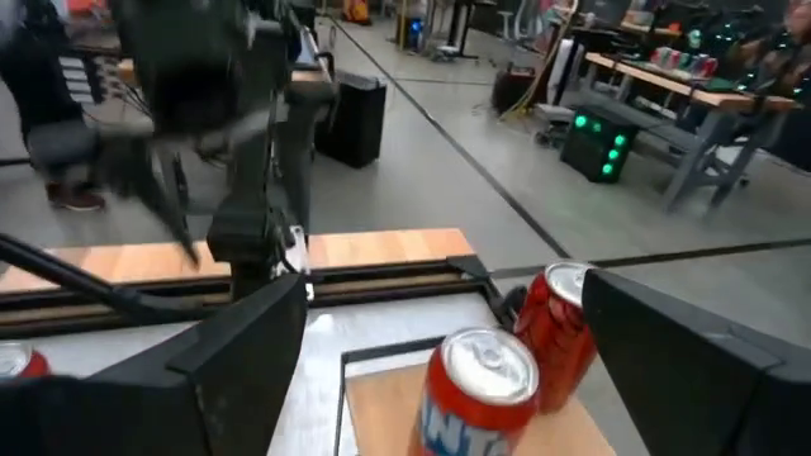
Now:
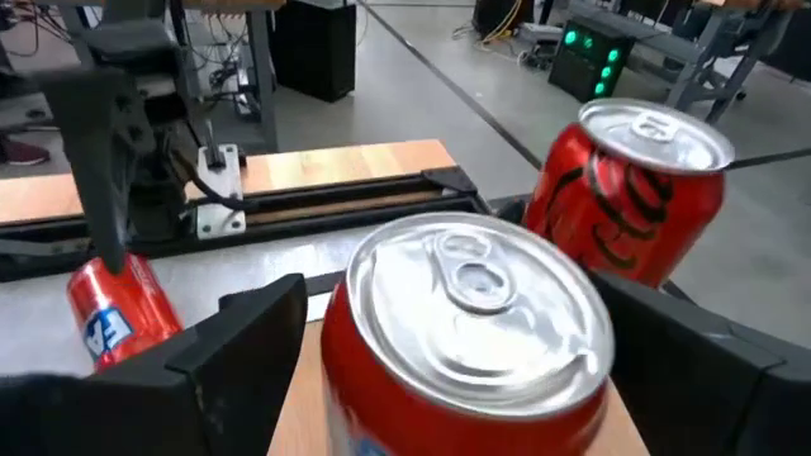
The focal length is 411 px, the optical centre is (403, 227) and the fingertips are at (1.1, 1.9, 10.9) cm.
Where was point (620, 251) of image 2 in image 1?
[563, 344]
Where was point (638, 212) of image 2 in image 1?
[570, 326]
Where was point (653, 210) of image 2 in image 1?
[577, 326]
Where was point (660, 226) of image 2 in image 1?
[582, 334]
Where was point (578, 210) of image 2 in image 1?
[543, 322]
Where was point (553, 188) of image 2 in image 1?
[531, 311]
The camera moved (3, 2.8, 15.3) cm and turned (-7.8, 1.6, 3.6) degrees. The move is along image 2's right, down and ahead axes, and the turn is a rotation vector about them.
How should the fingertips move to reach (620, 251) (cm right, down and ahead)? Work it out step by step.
In image 1: (563, 344)
Lens distortion: small
Without the rotation = (563, 344) rotated by (7.8, -1.6, -3.6) degrees = (551, 275)
Disparity in x = 551 − 620 = -69 px
Pixels from centre = 551 − 403 = 148 px
Depth = (focal length × move right − pixels from centre × move ahead) / disparity = (411 × 3 − 148 × 15.3) / (-69) = (1233 − 2264.4) / (-69) = -1031.4 / (-69) = 14.9 cm
Right of the camera = (x − centre x) × depth / focal length = (620 − 403) × 14.9 / 411 = 7.9 cm
Down from the camera = (y − centre y) × depth / focal length = (251 − 227) × 14.9 / 411 = 0.9 cm
Offset = (right, down, depth) − fingertips = (7.9, 0.9, 14.9) − (1.1, 1.9, 10.9) = (6.8, -1.0, 4.0) cm
Would closing now pinch that exact spot? no
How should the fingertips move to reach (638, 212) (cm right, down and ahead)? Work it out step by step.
In image 1: (570, 326)
Lens distortion: small
Without the rotation = (570, 326) rotated by (7.8, -1.6, -3.6) degrees = (557, 258)
Disparity in x = 557 − 638 = -81 px
Pixels from centre = 557 − 403 = 154 px
Depth = (focal length × move right − pixels from centre × move ahead) / disparity = (411 × 3 − 154 × 15.3) / (-81) = (1233 − 2356.2) / (-81) = -1123.2 / (-81) = 13.9 cm
Right of the camera = (x − centre x) × depth / focal length = (638 − 403) × 13.9 / 411 = 7.9 cm
Down from the camera = (y − centre y) × depth / focal length = (212 − 227) × 13.9 / 411 = -0.5 cm
Offset = (right, down, depth) − fingertips = (7.9, -0.5, 13.9) − (1.1, 1.9, 10.9) = (6.8, -2.4, 3.0) cm
Would closing now pinch that exact spot? no
